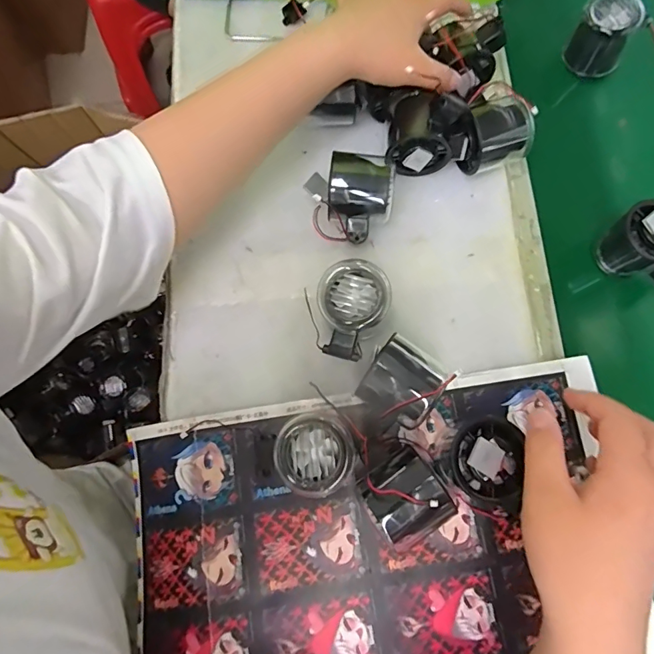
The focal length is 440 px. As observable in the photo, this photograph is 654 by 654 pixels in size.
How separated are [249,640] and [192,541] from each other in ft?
0.268

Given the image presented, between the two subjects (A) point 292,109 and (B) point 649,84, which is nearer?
(A) point 292,109

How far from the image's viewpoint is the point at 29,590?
23.6 cm

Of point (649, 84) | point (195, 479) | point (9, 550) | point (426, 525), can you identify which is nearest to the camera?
point (9, 550)

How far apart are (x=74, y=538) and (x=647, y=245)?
0.476 meters

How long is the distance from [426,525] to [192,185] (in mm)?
307

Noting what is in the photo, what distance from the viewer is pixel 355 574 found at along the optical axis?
1.127ft

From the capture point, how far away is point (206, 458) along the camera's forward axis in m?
0.365

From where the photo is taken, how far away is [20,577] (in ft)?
0.767

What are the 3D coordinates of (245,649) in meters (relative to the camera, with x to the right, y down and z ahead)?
(-0.059, 0.235, 0.335)

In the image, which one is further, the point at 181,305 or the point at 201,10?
the point at 201,10

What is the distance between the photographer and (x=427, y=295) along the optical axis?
1.283 ft

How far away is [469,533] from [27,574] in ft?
0.948

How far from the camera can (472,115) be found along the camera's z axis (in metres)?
0.373

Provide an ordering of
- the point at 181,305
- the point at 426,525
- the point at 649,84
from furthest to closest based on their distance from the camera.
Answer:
the point at 649,84 → the point at 181,305 → the point at 426,525

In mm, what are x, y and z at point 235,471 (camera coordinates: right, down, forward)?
(-73, 115, 363)

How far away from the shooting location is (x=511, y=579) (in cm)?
33.8

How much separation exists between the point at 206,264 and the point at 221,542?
231 millimetres

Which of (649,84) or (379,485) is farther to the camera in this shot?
(649,84)

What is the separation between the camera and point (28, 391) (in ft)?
2.562

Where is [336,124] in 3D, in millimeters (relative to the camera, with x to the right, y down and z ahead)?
(9, -195, 419)

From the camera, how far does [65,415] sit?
813 millimetres

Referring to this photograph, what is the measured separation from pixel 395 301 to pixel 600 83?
0.351 m
